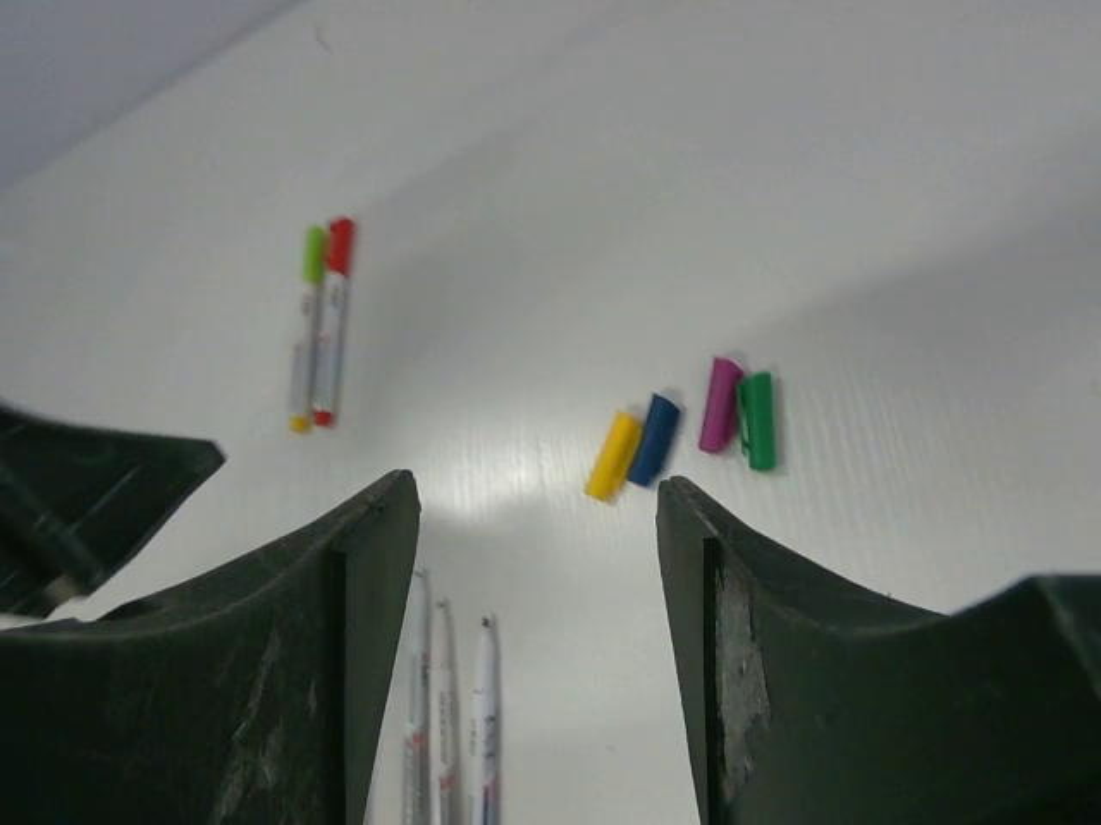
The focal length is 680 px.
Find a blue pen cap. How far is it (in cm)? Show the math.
Position in the image: (663, 416)
Edge pixels: (641, 485), (669, 398)
Apparent size = sqrt((669 - 641)**2 + (485 - 398)**2) = 91 px
True size ~ 4.1 cm
Depth = focal length * true size / apparent size = 680 * 4.1 / 91 = 30.6 cm
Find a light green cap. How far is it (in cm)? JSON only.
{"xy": [315, 236], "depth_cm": 45.0}
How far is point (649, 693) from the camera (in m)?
0.280
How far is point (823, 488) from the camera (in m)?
0.273
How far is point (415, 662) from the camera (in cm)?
32.9
